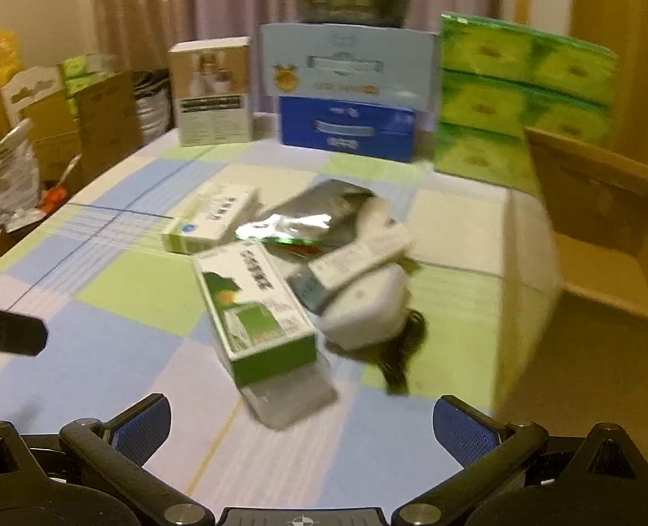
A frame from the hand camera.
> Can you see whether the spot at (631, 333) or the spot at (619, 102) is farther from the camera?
the spot at (619, 102)
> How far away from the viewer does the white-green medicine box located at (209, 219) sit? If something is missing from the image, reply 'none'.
16.9 in
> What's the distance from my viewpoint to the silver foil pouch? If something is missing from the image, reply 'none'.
14.3 in
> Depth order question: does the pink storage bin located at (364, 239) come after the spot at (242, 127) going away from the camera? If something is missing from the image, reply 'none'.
none
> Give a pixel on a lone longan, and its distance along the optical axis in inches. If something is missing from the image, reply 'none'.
none
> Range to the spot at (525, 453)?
2.8 in
